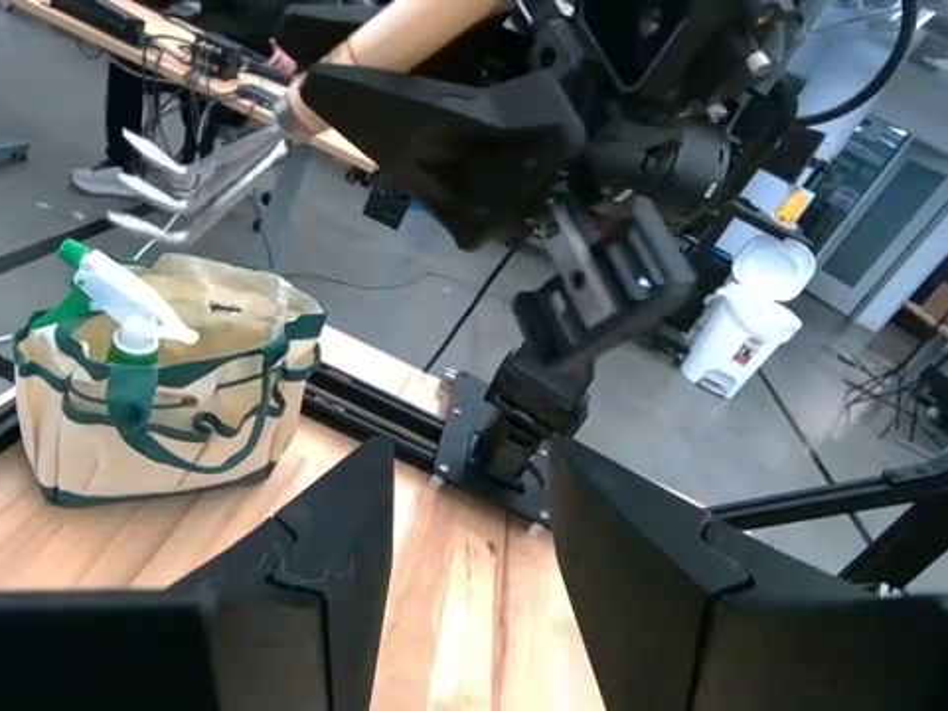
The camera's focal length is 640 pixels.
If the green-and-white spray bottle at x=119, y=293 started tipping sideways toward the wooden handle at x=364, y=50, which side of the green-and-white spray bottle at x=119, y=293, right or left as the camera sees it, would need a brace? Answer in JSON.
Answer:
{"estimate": "right"}
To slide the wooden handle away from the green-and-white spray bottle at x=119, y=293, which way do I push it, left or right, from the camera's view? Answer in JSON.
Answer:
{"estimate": "right"}
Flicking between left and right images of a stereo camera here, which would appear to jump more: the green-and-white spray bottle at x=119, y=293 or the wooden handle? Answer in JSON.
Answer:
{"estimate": "the wooden handle"}
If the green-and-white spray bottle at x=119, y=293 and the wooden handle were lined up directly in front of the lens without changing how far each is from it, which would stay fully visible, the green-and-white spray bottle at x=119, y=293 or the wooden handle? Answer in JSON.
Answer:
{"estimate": "the wooden handle"}
